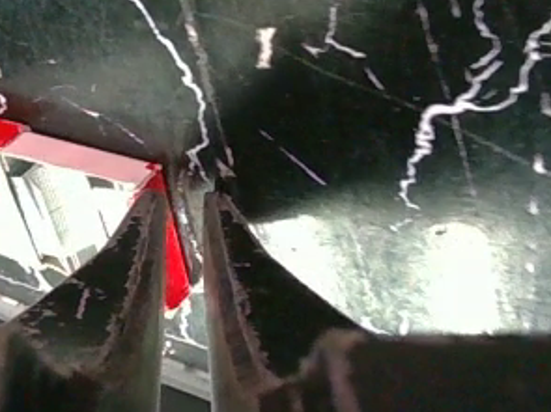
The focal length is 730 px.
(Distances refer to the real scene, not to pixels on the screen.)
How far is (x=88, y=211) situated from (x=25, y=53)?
38 millimetres

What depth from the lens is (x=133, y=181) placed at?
0.146 metres

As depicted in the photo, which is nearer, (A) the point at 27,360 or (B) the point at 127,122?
(A) the point at 27,360

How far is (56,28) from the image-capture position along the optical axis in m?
0.140

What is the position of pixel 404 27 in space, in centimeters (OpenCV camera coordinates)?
(1.8, -2.6, 10.4)

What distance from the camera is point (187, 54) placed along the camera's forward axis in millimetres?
128

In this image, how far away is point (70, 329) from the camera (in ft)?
0.265

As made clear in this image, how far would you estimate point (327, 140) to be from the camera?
0.125 meters

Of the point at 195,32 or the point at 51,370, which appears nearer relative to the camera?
the point at 51,370

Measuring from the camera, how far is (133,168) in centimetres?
14.9

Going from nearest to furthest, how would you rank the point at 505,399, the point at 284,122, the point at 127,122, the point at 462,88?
the point at 505,399, the point at 462,88, the point at 284,122, the point at 127,122

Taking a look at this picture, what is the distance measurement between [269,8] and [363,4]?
16 millimetres

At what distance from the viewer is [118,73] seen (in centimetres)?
14.0

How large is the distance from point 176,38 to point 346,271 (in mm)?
55

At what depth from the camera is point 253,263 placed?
0.344ft

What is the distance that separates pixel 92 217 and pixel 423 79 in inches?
3.34

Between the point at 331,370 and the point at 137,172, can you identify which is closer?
the point at 331,370

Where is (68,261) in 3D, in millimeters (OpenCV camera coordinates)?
(-51, 14, 180)

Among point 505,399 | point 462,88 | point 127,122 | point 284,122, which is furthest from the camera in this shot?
point 127,122

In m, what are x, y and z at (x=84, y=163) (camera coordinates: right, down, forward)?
(-0.041, -0.009, 0.153)

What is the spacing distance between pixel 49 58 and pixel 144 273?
65 mm

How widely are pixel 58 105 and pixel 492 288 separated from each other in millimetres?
94

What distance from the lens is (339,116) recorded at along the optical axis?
0.396 ft
